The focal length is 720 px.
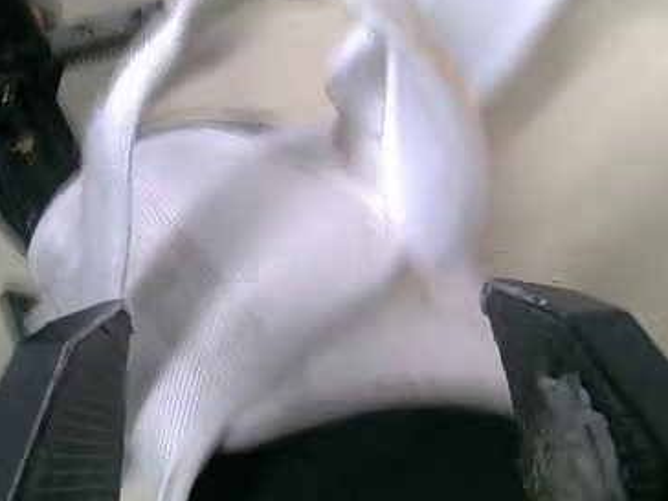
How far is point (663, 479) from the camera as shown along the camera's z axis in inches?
2.54

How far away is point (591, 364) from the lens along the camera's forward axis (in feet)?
0.241

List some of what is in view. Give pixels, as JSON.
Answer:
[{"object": "sandal", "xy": [278, 274]}]

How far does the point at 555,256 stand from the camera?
0.192 metres

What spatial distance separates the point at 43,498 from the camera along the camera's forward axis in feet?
0.204

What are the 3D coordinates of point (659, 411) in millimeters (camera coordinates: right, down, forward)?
(30, 15, 68)

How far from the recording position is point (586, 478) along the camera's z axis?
2.98 inches

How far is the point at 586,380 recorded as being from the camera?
0.245 ft

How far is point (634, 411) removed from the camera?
0.068 m

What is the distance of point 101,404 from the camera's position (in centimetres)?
8.2

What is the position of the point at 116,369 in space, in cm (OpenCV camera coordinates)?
(-2.8, 1.6, 9.0)
